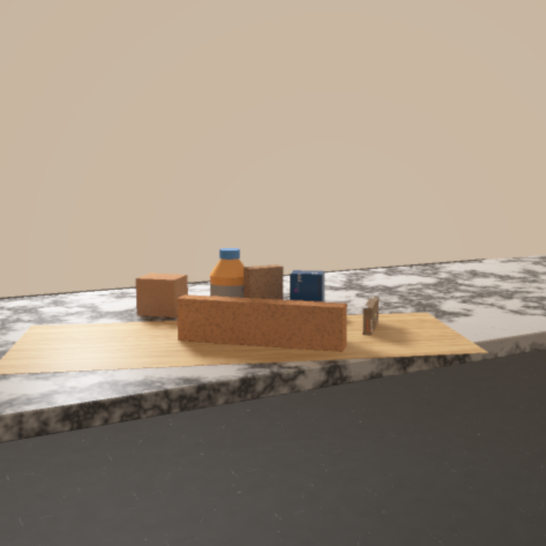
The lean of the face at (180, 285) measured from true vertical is 1°.
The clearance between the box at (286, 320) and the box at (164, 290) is 12.5 cm.
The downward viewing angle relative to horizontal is 9°.
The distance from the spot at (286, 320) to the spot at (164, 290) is 27.7 cm.
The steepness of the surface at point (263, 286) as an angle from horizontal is 90°.
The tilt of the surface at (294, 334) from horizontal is 90°.
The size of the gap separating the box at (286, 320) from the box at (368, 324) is 7.0 cm.
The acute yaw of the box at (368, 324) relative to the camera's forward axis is 15°.
